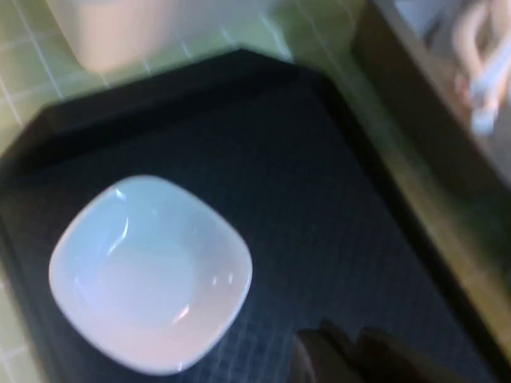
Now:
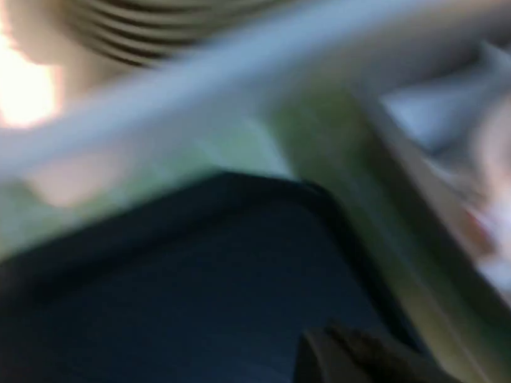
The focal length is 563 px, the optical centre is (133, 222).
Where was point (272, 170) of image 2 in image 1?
[279, 54]
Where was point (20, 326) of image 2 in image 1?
[65, 165]
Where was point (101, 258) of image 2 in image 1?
[139, 110]
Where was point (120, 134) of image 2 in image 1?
out of view
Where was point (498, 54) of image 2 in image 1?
out of view
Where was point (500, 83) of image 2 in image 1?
out of view
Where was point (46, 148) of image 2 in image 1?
out of view
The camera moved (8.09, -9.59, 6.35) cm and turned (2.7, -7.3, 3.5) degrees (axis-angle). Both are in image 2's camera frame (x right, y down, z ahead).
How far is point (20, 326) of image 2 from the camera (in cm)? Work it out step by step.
Match in image 1: (65, 165)
Lens distortion: small
Without the rotation = (65, 165) rotated by (-2.7, 7.3, -3.5) degrees = (135, 194)
Disparity in y = 194 - 326 = -132 px
Pixels from centre = 194 - 222 = -28 px
Depth = (focal length * move down - pixels from centre * move ahead) / disparity = (563 * (-9.59) - (-28) * 6.35) / (-132) = (-5399.17 - (-177.8)) / (-132) = -5221.37 / (-132) = 39.6 cm
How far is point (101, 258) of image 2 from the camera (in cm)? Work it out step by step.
Match in image 1: (139, 110)
Lens distortion: small
Without the rotation = (139, 110) rotated by (-2.7, 7.3, -3.5) degrees = (205, 134)
Disparity in y = 134 - 258 = -124 px
Pixels from centre = 134 - 222 = -88 px
Depth = (focal length * move down - pixels from centre * move ahead) / disparity = (563 * (-9.59) - (-88) * 6.35) / (-124) = (-5399.17 - (-558.8)) / (-124) = -4840.37 / (-124) = 39.0 cm
